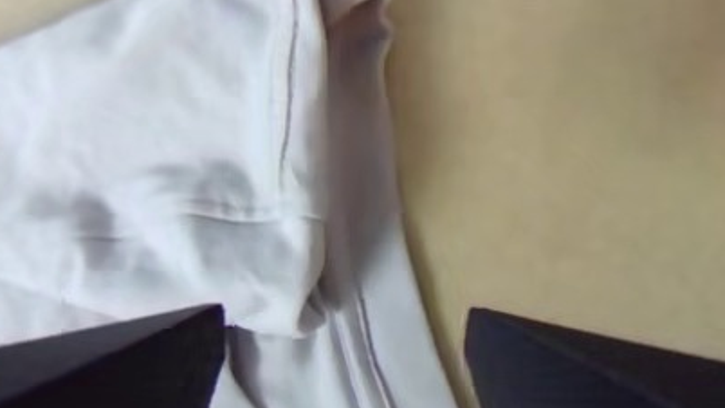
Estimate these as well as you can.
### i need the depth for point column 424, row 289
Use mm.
About 187 millimetres

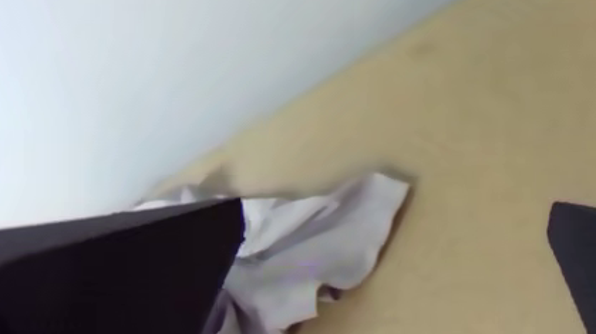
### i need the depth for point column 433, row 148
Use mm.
About 422 millimetres

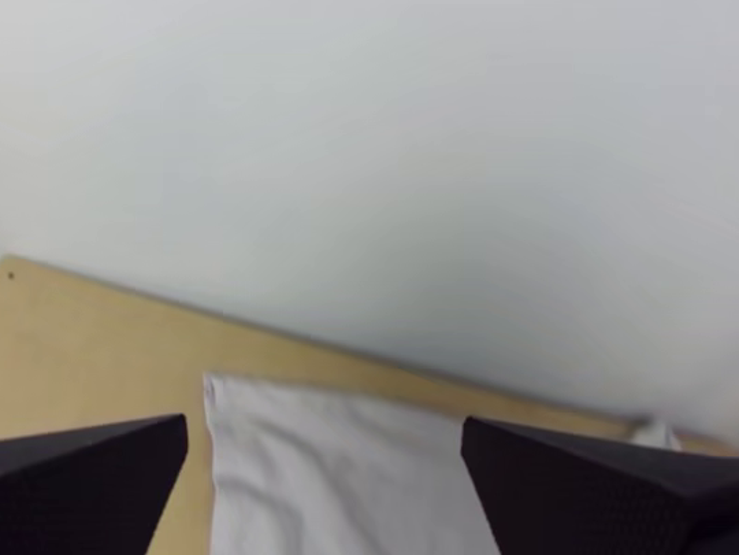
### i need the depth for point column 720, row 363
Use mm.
About 575 millimetres

